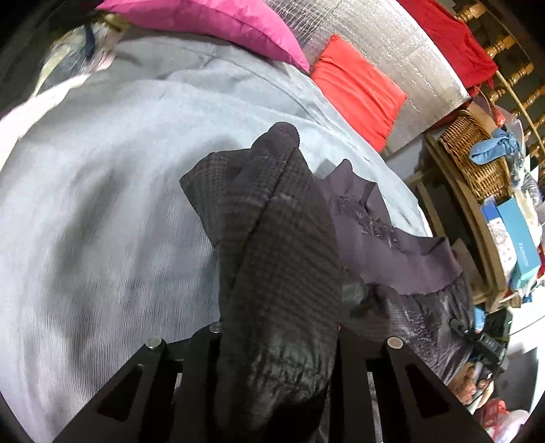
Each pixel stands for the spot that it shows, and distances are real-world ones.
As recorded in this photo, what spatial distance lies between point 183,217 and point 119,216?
0.188 ft

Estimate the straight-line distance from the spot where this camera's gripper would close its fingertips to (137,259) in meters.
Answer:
0.102

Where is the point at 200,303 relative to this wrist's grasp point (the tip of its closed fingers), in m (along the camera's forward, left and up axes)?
(0.016, 0.054, -0.018)

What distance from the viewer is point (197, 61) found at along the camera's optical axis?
26.2cm

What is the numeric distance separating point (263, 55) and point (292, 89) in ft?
0.316

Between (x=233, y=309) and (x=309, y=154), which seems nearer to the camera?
(x=233, y=309)

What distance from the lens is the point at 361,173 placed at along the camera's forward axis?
1.352 ft

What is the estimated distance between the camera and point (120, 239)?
0.429ft

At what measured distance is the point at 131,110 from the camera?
184 millimetres

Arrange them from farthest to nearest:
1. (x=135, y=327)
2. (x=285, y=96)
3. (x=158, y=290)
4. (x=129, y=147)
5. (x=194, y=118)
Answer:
(x=285, y=96), (x=194, y=118), (x=129, y=147), (x=158, y=290), (x=135, y=327)

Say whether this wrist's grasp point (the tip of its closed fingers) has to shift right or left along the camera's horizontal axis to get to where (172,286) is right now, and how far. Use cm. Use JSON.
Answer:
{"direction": "left", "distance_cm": 7.4}

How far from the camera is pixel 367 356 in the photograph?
0.208ft

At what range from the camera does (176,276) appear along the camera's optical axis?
14.5 centimetres

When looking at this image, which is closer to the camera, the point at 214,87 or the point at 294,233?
the point at 294,233

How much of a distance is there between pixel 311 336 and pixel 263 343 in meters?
0.017

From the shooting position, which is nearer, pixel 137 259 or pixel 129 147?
pixel 137 259

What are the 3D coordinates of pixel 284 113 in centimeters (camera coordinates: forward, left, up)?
(34.7, -2.5, 22.6)

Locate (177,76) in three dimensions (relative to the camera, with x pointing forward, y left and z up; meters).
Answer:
(0.252, 0.159, 0.265)

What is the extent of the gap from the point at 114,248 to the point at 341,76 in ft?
2.596

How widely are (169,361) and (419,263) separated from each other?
1.079 feet

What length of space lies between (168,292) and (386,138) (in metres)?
0.869

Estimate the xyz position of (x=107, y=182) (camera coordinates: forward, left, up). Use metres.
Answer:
(0.138, 0.145, 0.045)

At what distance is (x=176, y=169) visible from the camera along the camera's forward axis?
185 mm

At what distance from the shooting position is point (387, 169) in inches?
22.59

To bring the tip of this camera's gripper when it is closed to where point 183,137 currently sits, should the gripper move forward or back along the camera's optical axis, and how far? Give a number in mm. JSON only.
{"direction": "forward", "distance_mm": 77}

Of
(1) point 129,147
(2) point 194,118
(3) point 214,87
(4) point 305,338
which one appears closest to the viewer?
(4) point 305,338

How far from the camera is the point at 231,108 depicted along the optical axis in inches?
10.93
